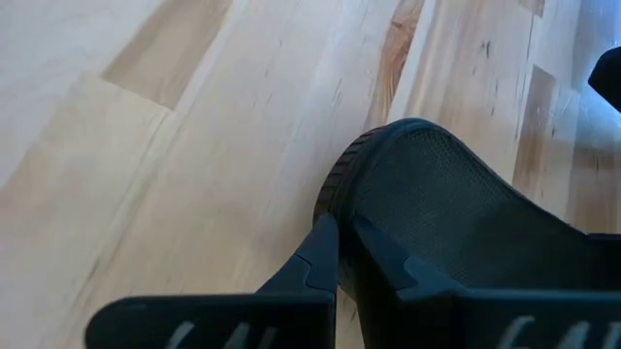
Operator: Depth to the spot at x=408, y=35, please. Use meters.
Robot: 0.178 meters
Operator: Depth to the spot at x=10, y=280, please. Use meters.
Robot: 0.106 meters
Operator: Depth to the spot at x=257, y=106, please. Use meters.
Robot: 0.143 meters
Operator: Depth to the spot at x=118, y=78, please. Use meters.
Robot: 0.128 meters
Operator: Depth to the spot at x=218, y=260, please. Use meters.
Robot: 0.127 meters
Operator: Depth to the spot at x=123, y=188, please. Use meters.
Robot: 0.121 meters
